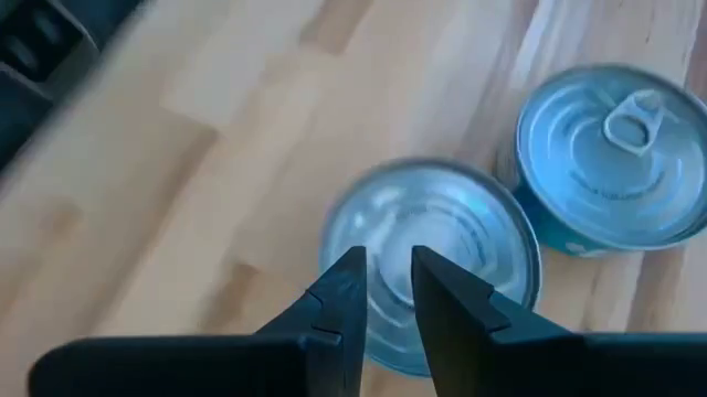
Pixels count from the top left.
the tin @ (x=610, y=194) left or right of hand	Right.
